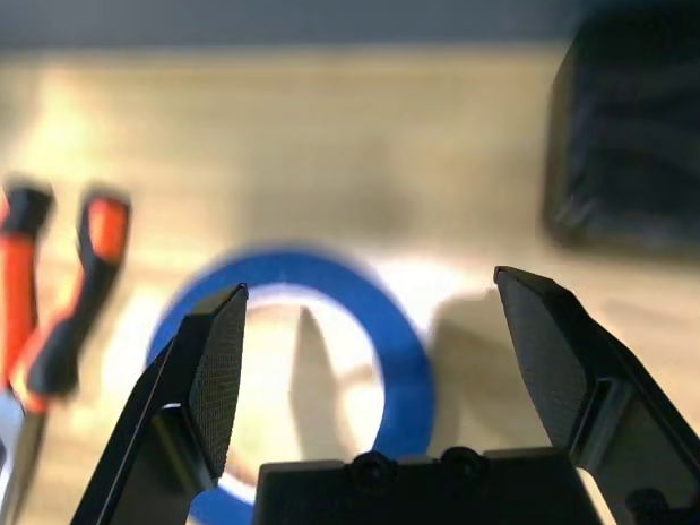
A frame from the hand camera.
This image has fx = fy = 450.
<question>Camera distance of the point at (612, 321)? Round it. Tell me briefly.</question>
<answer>About 17 centimeters.</answer>
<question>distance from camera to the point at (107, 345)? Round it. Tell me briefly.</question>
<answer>20 centimeters, roughly.</answer>
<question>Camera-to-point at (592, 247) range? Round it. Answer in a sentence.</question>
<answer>Its depth is about 18 centimeters.</answer>
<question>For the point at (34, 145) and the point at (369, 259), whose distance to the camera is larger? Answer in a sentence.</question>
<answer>That's the point at (34, 145).</answer>
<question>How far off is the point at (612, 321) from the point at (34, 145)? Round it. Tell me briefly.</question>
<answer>roughly 28 centimeters</answer>
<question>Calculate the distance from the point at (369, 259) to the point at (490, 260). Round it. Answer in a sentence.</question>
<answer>It's about 5 centimeters.</answer>
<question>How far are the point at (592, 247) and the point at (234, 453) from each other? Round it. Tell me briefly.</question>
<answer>Close to 17 centimeters.</answer>
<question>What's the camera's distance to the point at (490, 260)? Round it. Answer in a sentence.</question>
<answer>I'd estimate 18 centimeters.</answer>
